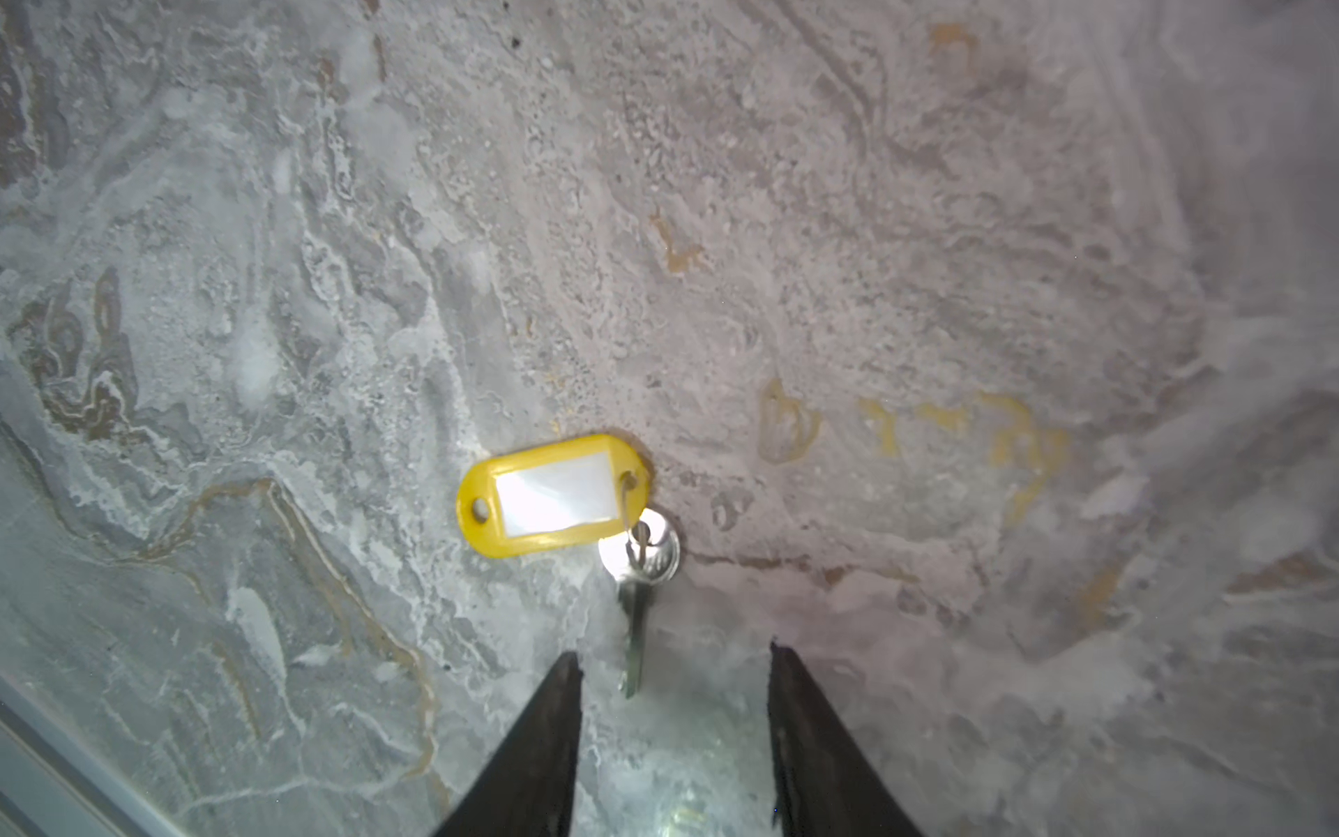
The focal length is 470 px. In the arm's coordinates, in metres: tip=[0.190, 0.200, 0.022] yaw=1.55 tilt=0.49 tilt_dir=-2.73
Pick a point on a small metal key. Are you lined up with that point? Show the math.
Small metal key: pixel (637, 593)
Where the gripper would land: (680, 642)
Error right in the image ≈ -0.009 m
Error up in the image ≈ 0.010 m
Image right, in the arm's axes = (cos(yaw), sin(yaw)) = (cos(1.55), sin(1.55)) = (0.021, 1.000)
Image up, in the arm's axes = (-sin(yaw), cos(yaw)) = (-1.000, 0.021)
Move = error right * image right + error up * image up = -0.009 * (0.021, 1.000) + 0.010 * (-1.000, 0.021) = (-0.010, -0.009) m
Target = tip + move = (0.190, 0.200) + (-0.010, -0.009) = (0.180, 0.191) m
Distance to move = sqrt((-0.010)^2 + (-0.009)^2) = 0.013 m
Lined up (within 0.02 m)? 0.013 < 0.02, so yes
